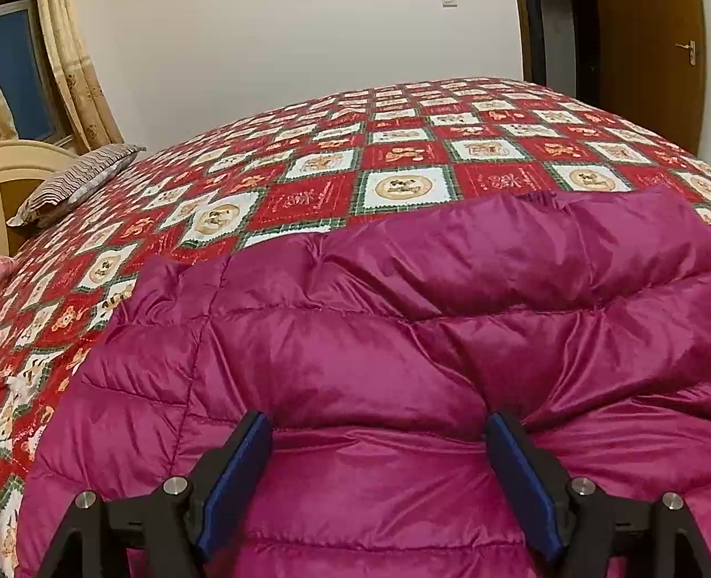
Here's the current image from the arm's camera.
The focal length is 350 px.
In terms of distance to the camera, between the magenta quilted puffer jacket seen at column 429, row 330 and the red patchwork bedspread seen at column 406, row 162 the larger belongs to the red patchwork bedspread.
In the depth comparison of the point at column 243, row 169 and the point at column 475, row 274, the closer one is the point at column 475, row 274.
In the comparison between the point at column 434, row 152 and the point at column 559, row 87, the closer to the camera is the point at column 434, row 152.
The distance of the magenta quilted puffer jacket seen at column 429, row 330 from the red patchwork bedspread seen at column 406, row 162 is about 261 millimetres.
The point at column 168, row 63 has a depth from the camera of 1433 millimetres.
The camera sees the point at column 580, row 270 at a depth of 110 millimetres.
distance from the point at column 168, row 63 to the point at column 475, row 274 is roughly 2163 millimetres
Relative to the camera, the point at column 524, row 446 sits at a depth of 77 millimetres.
